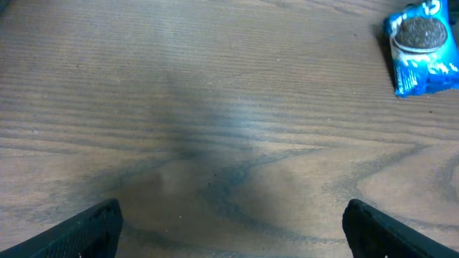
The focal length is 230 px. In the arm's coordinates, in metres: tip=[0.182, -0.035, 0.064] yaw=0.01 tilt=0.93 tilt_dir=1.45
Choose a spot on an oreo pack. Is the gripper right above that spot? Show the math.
Oreo pack: at (418, 27)
Spot straight below the gripper: (210, 226)
Offset right in the picture ≈ 0.203 m
Offset up in the picture ≈ 0.192 m
Picture right, in the arm's axes = (cos(yaw), sin(yaw)) = (cos(0.01), sin(0.01)) = (1.000, 0.010)
Picture up, in the arm's axes = (-sin(yaw), cos(yaw)) = (-0.010, 1.000)
Move = offset right × picture right + offset up × picture up = 0.203 × (1.000, 0.010) + 0.192 × (-0.010, 1.000) = (0.201, 0.194) m
New position = tip + move = (0.182, -0.035) + (0.201, 0.194) = (0.383, 0.159) m
Length of the move = √(0.201² + 0.194²) = 0.279 m
Lined up (within 0.02 m)? 0.279 ≥ 0.02, so no
